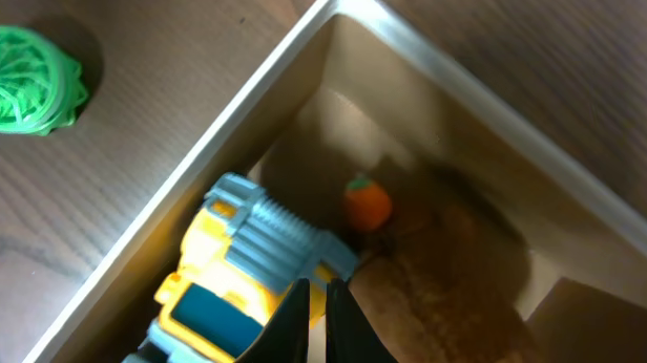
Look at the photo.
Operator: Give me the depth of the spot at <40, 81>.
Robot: 6.3 inches
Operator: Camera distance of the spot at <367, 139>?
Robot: 7.6 inches
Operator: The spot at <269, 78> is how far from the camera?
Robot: 3.9 inches
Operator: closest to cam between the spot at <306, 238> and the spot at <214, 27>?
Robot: the spot at <306, 238>
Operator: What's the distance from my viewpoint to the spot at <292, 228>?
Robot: 4.8 inches
